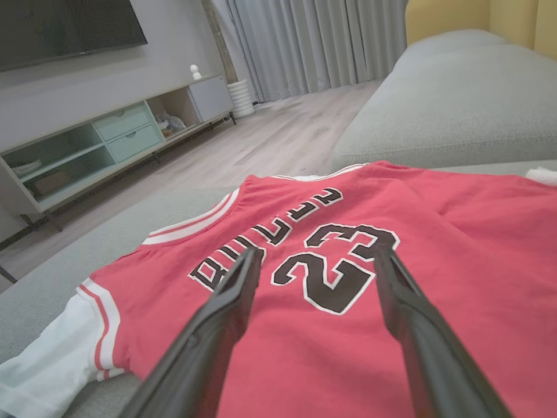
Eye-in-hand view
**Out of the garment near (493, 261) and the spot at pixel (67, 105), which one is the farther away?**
spot at pixel (67, 105)

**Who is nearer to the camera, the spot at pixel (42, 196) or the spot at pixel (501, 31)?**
spot at pixel (501, 31)

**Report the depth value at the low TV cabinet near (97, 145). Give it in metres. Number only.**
2.03

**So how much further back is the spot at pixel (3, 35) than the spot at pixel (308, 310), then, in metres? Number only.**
1.54

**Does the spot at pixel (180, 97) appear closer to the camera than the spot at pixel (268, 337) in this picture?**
no

